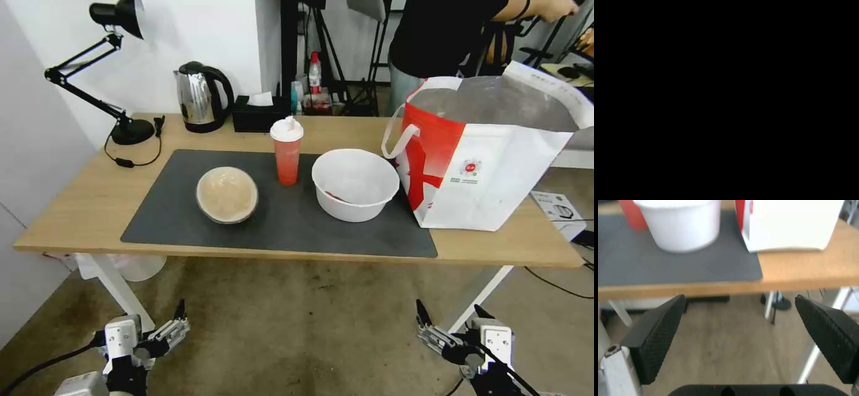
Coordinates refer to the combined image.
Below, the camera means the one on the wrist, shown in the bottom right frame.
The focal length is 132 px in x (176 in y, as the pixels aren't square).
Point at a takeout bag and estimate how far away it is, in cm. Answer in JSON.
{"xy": [788, 224], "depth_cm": 30.6}
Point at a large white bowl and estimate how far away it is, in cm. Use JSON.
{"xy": [679, 224], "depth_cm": 29.5}
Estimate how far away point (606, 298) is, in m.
0.275
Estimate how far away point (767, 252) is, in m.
0.342
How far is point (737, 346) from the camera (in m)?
1.092
